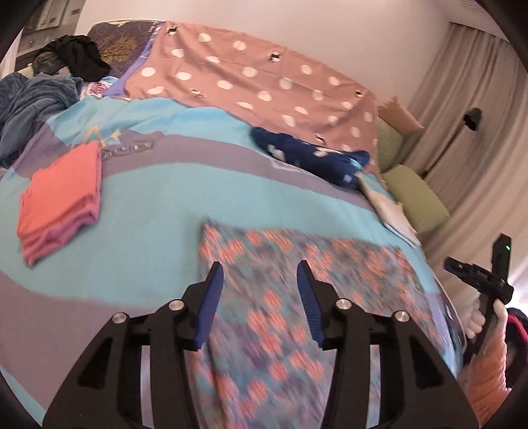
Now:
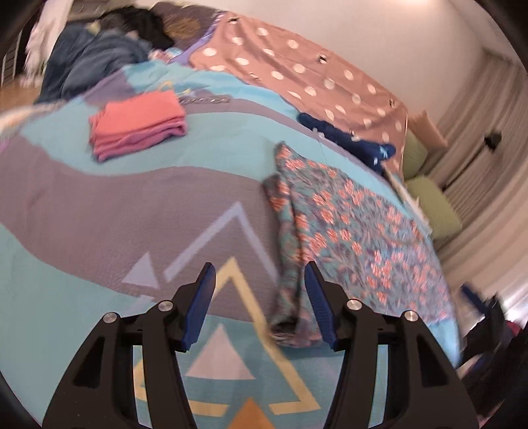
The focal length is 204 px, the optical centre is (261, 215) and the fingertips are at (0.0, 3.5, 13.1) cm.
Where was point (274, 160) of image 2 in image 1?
[197, 256]
